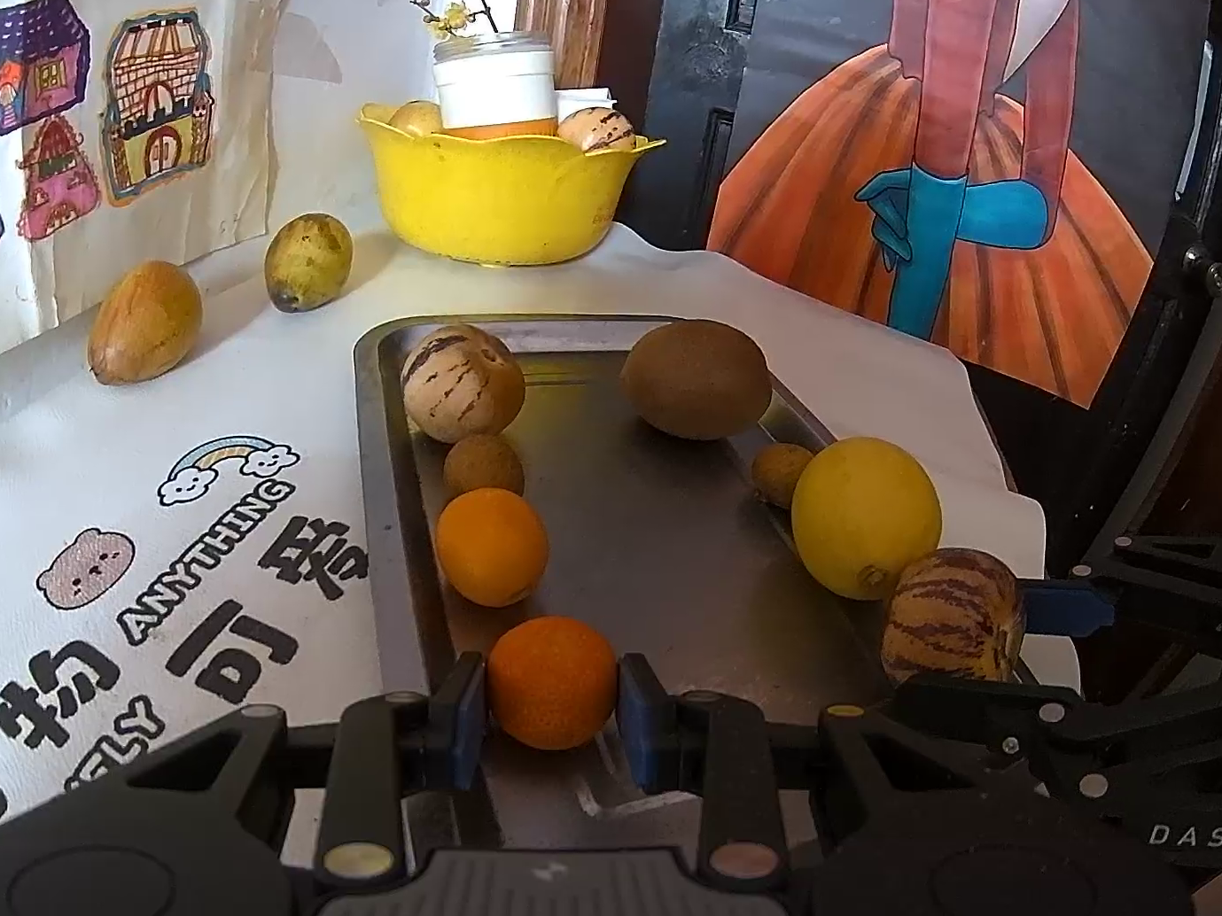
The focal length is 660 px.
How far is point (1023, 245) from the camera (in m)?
0.60
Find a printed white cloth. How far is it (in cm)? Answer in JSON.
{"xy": [102, 516], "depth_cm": 20.3}
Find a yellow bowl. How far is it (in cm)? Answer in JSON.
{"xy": [499, 190], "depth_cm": 36.5}
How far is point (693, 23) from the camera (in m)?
0.57
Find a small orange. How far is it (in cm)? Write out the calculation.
Location: (553, 681)
Edges: (552, 616), (552, 750)
Apparent size = 750 - 616 = 134 px
Real size: about 3.1 cm
Depth = focal length * real size / apparent size = 660 * 3.1 / 134 = 15.3 cm
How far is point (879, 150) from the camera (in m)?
0.60
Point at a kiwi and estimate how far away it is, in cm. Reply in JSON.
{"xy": [697, 376], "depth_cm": 26.6}
